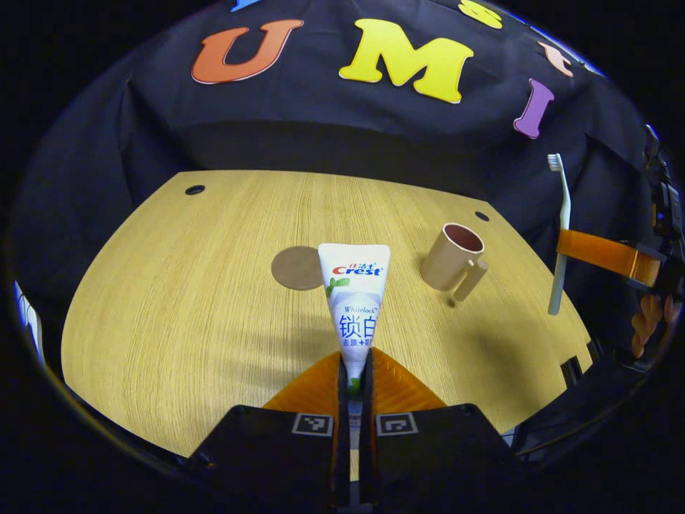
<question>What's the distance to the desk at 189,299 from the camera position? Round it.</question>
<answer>10 in</answer>
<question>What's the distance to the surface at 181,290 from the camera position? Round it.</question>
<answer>10 in</answer>
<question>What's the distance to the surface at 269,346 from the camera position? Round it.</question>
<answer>9 in</answer>
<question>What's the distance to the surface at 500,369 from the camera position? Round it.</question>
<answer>9 in</answer>
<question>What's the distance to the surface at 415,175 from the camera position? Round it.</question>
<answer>24 in</answer>
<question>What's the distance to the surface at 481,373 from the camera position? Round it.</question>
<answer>9 in</answer>
